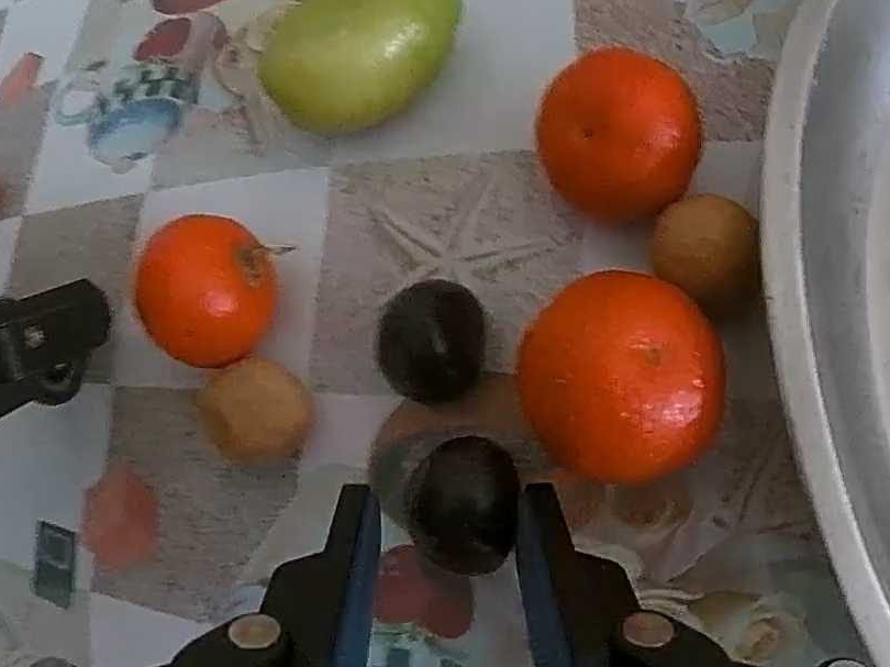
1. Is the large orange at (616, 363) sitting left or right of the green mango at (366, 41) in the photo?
Right.
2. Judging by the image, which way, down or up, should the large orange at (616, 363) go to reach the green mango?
Up.
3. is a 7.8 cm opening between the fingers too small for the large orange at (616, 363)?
No.
